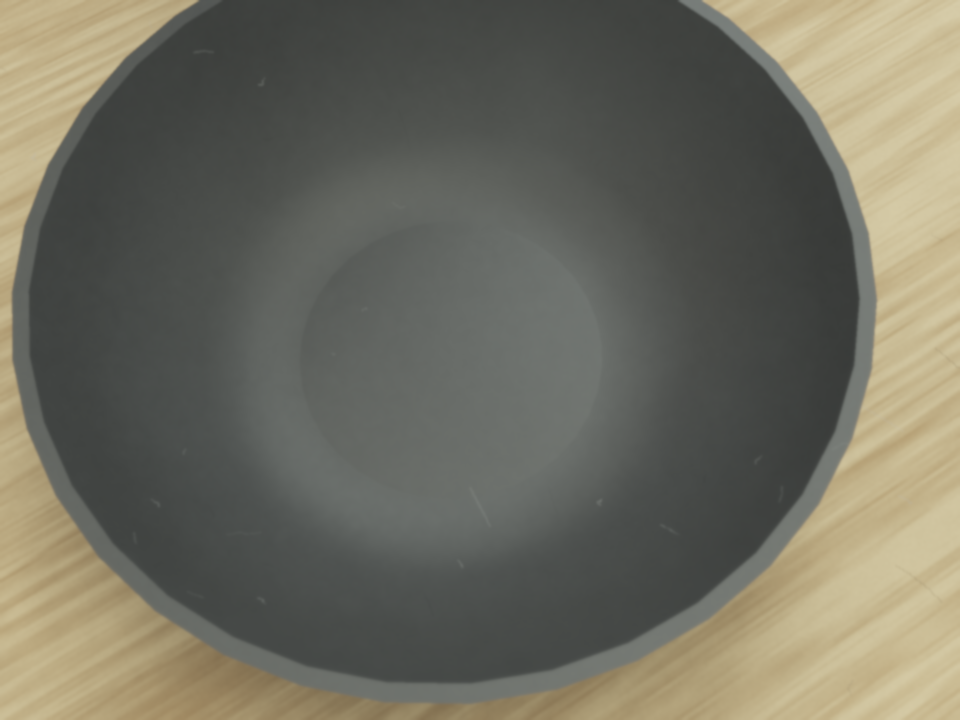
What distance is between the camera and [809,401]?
21.6 centimetres

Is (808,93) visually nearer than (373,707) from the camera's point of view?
No

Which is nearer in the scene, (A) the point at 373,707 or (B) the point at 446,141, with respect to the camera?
(A) the point at 373,707

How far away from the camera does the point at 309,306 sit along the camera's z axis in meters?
0.258

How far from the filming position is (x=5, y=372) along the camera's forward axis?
0.257 m

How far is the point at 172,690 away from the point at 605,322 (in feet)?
0.368

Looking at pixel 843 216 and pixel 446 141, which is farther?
pixel 446 141

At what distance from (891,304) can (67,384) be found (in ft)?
0.548

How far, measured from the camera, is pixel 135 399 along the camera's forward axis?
230mm

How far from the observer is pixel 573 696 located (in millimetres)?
230

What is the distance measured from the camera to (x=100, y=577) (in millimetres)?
240

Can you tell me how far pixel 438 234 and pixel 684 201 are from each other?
0.053 meters

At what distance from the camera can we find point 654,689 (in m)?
0.230

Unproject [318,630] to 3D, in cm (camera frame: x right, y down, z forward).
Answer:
(-2.7, 4.6, 20.7)

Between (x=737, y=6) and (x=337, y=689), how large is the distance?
18.9 cm

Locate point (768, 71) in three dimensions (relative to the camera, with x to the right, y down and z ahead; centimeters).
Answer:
(5.4, -5.4, 23.1)

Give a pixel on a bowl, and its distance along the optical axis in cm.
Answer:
(443, 332), 25.5 cm

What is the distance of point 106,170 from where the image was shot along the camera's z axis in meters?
0.234
